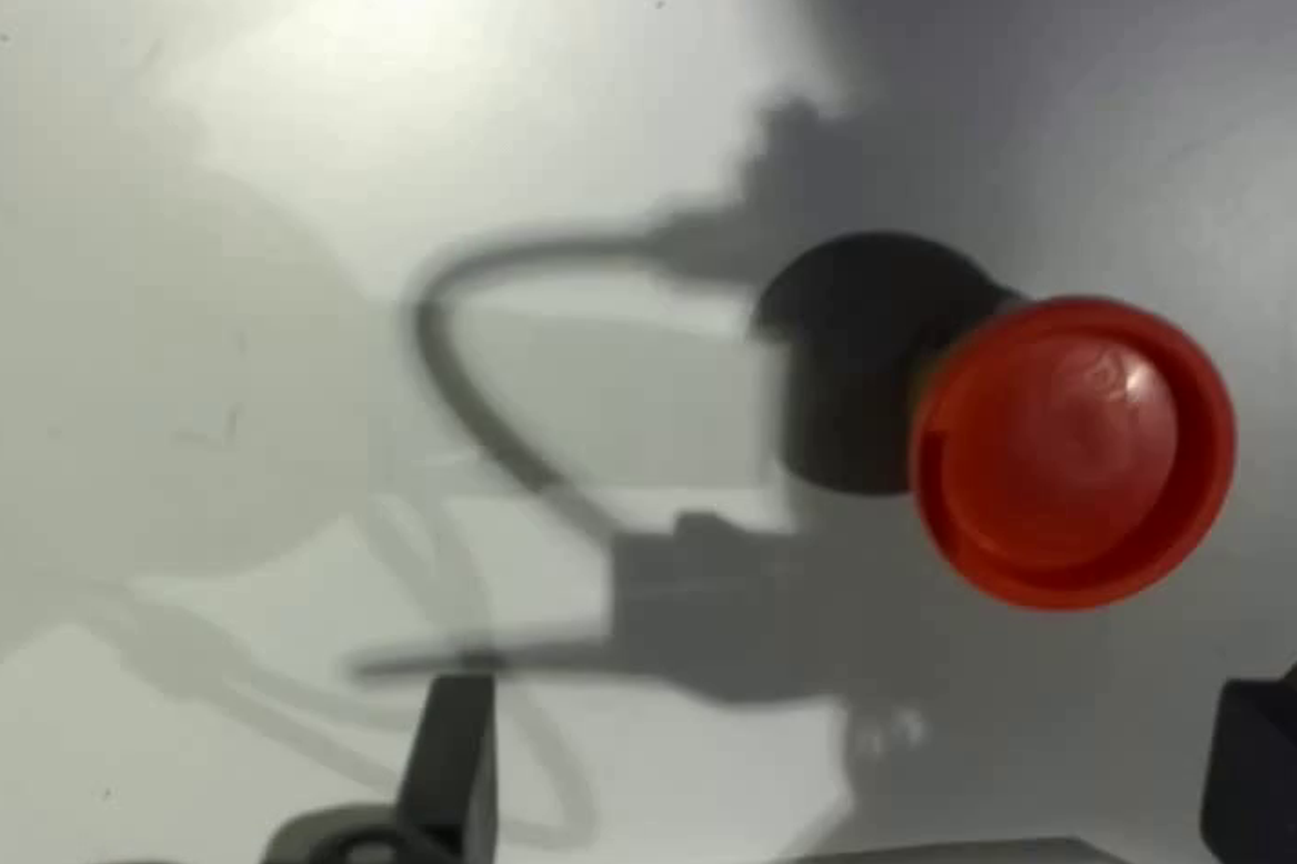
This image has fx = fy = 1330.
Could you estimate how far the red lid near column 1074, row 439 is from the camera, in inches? 8.5in
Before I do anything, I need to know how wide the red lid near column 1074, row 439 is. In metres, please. 0.050m
